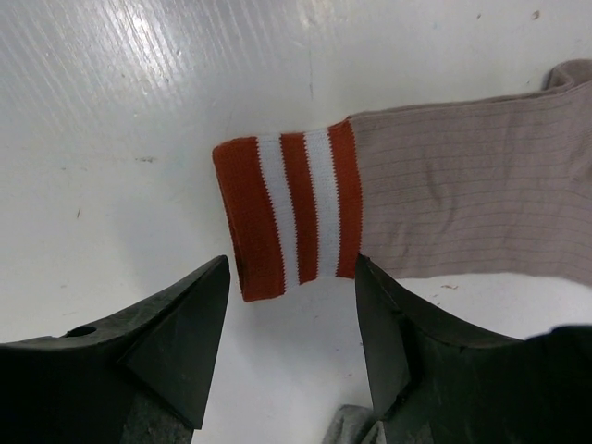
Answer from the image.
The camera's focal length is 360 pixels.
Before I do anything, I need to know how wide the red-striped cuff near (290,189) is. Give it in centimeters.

5.8 centimeters

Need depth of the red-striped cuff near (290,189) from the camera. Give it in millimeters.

152 millimeters

